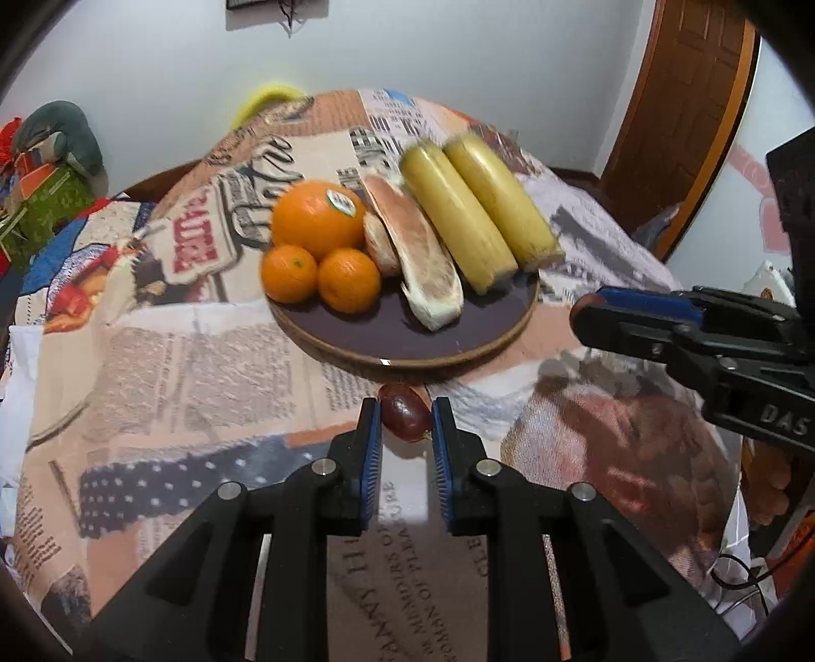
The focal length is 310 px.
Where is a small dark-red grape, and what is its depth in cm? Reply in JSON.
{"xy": [405, 417], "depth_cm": 11.6}
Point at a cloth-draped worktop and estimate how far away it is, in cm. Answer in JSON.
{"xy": [214, 357], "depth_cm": 15.5}
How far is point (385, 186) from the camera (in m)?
0.194
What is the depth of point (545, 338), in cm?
18.7
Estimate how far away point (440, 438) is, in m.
0.096
